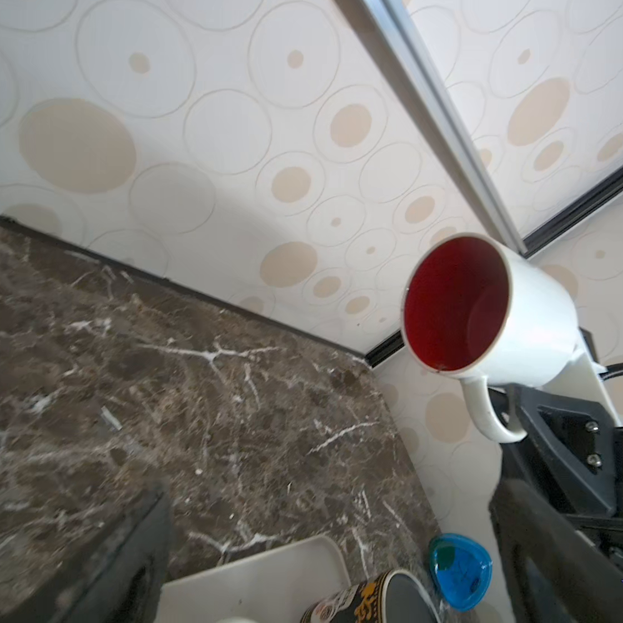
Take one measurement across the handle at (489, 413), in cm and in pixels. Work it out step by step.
Physical span ≈ 4.5 cm
Opposite edges: (463, 378), (511, 442)
Span in pixels = √((511 - 463)² + (442 - 378)²) = 80 px
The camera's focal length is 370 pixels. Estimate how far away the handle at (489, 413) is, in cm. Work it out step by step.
Distance from the camera = focal length · physical span / span in pixels = 370 · 4.5 / 80 = 20.8 cm
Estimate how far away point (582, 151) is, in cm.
68.5
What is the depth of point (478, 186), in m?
0.617
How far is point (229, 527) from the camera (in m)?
0.391
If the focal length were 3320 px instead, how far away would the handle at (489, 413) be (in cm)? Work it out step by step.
Distance from the camera = focal length · physical span / span in pixels = 3320 · 4.5 / 80 = 186.8 cm
